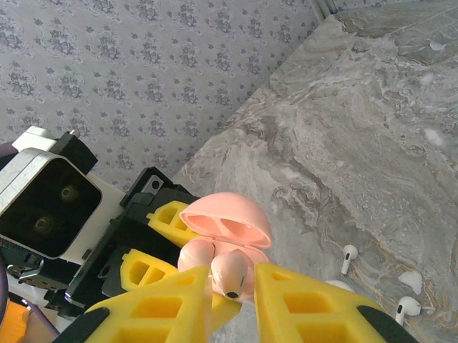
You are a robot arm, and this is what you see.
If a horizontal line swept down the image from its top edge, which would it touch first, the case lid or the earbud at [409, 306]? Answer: the case lid
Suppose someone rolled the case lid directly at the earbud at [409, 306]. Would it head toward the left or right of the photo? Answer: right
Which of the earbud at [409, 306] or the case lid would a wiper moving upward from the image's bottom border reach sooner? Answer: the earbud
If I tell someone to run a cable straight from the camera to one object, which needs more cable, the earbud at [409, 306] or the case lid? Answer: the earbud
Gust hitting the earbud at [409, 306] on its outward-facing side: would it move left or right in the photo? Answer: left
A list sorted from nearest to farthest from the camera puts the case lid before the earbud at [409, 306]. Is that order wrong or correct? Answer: correct
